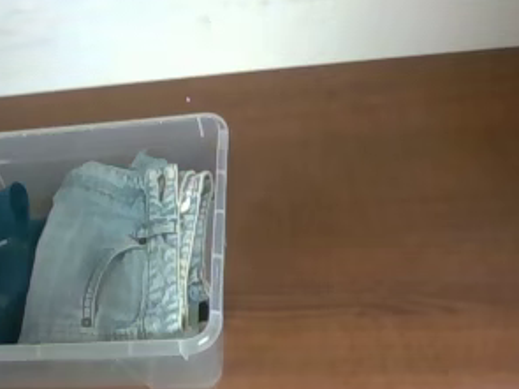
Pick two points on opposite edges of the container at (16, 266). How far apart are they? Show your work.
True span ≈ 28.4 cm
Edge pixels: (15, 133), (18, 387)
Apparent span = √((18 − 15)² + (387 − 133)²) = 254 px
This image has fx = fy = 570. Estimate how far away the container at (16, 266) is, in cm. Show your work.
Depth = focal length × true span / apparent span = 570 × 28.4 / 254 = 63.7 cm
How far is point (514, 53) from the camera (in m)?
0.826
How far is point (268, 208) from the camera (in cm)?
71.0
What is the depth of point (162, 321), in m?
0.521
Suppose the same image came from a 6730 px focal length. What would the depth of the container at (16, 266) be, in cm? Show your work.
Depth = focal length × true span / apparent span = 6730 × 28.4 / 254 = 752.5 cm
